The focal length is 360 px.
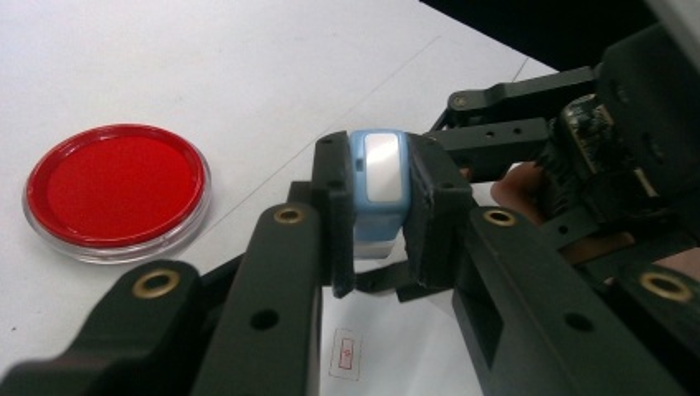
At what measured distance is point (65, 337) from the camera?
0.460 ft

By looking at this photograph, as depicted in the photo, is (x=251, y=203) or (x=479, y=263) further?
(x=251, y=203)

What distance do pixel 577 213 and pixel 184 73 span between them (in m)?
0.26

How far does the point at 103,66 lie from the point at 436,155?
0.819 ft

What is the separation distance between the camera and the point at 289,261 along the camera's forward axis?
6.6 centimetres

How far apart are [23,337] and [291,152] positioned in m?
0.15

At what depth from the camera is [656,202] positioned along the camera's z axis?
0.12m

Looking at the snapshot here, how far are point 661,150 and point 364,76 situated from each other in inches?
9.26

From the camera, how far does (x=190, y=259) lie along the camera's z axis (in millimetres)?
172

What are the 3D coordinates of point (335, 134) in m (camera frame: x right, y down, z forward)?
(-0.004, -0.020, 0.114)

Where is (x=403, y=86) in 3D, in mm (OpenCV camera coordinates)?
(49, -98, 314)

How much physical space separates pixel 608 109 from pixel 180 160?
0.636ft

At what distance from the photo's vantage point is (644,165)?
11.7 cm

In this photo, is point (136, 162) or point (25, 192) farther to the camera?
point (136, 162)

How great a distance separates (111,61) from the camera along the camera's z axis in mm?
246

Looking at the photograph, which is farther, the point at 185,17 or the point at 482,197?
the point at 185,17

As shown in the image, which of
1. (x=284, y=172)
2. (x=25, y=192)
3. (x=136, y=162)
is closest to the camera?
(x=25, y=192)

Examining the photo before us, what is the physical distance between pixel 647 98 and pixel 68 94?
28.8cm

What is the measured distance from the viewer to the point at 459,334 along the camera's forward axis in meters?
0.18

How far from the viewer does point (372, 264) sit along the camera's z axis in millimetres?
196

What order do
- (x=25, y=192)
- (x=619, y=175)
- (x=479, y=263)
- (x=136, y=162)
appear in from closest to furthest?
1. (x=479, y=263)
2. (x=619, y=175)
3. (x=25, y=192)
4. (x=136, y=162)

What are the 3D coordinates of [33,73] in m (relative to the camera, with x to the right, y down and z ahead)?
(-0.197, -0.078, 0.222)

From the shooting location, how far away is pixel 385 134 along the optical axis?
0.11 meters
